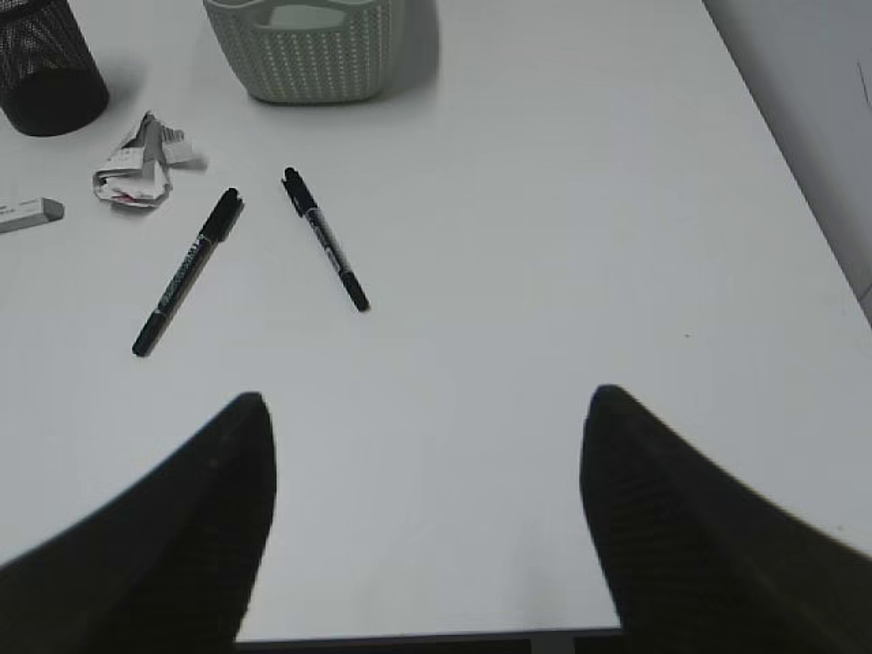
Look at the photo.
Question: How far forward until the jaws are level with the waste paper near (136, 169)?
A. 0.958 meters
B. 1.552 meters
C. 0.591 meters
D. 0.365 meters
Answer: D.

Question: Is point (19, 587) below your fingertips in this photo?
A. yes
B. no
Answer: A.

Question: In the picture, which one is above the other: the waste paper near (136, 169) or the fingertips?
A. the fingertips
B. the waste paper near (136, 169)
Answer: B.

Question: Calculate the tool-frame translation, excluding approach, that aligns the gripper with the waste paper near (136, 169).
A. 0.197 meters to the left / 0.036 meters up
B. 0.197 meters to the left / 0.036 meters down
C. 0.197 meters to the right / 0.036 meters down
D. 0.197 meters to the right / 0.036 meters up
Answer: B.

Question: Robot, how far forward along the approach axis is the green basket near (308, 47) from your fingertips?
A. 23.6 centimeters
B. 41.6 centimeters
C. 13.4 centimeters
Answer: B.

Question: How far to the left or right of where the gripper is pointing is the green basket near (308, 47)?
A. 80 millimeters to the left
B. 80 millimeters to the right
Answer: A.

